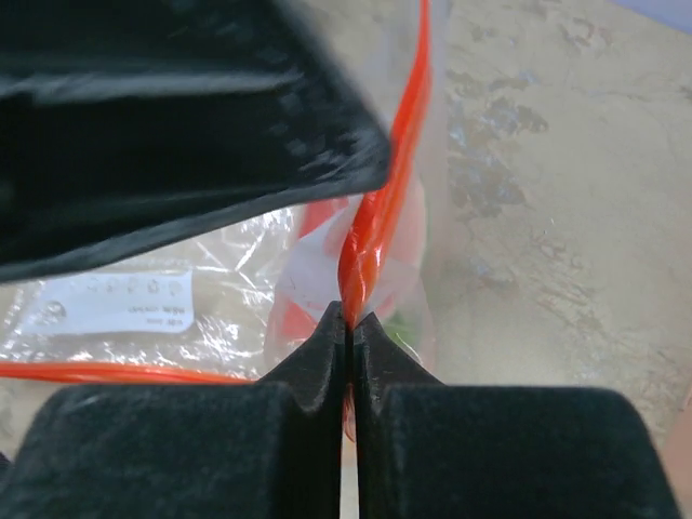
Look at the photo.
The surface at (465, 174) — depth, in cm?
40.2cm
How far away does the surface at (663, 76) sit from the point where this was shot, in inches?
16.7in
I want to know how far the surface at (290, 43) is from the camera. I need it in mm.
70mm
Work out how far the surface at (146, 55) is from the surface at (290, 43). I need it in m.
0.022m
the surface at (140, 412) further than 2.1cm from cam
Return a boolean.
true
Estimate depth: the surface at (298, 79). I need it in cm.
7.3cm
